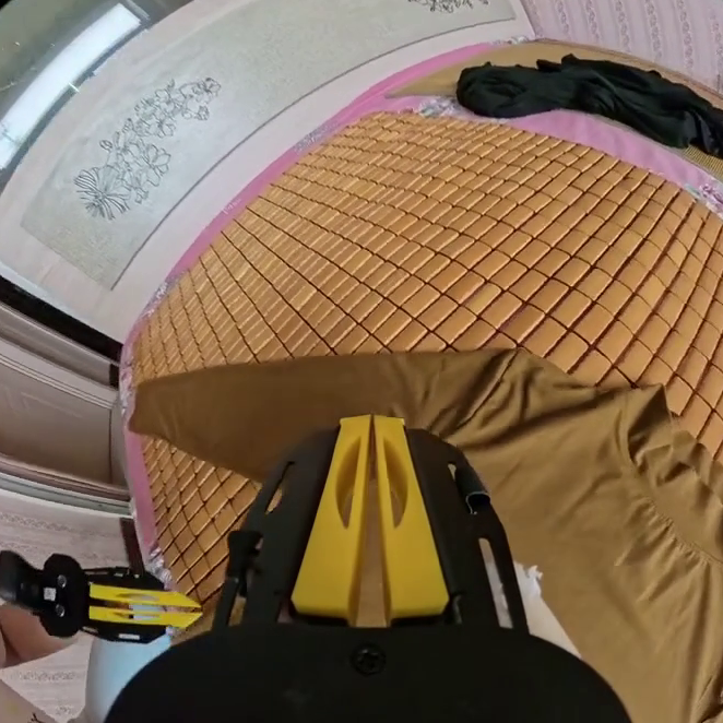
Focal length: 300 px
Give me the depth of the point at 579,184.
Estimated at 15.0 in.
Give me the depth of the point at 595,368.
Estimated at 10.4 in.
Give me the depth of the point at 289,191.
Estimated at 30.3 in.
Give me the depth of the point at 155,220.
Estimated at 32.9 in.
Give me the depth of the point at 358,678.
Estimated at 1.3 in.
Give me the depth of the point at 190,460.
Estimated at 18.4 in.
